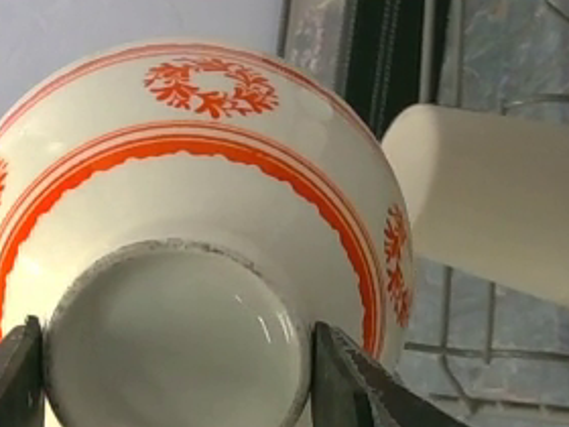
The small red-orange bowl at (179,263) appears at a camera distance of 131 millimetres.
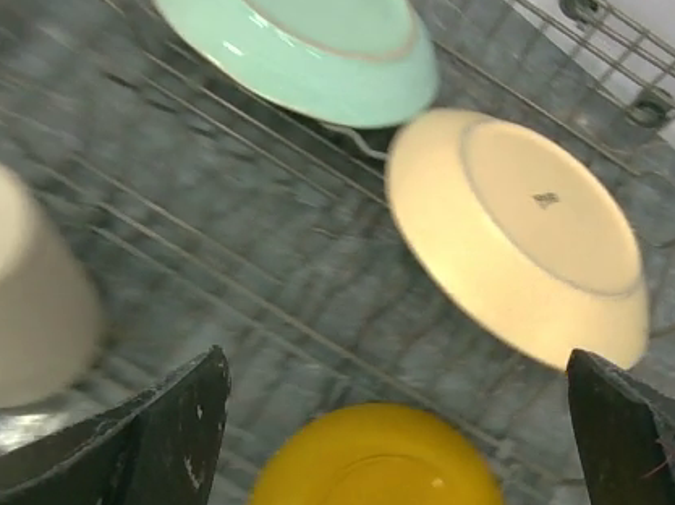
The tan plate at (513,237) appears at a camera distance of 325 millimetres.
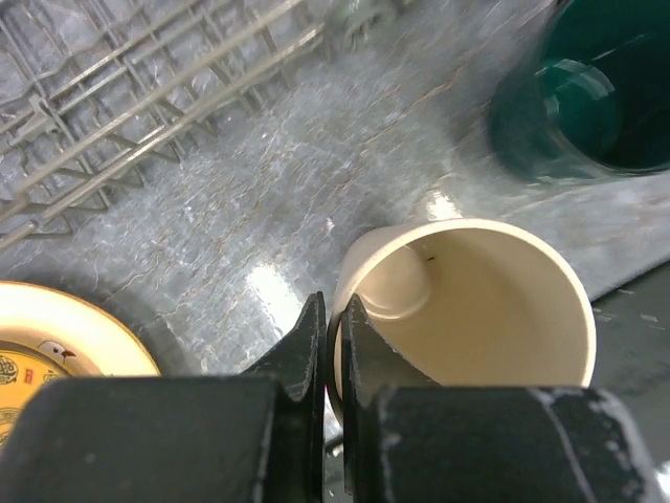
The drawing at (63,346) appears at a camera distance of 264 millimetres.
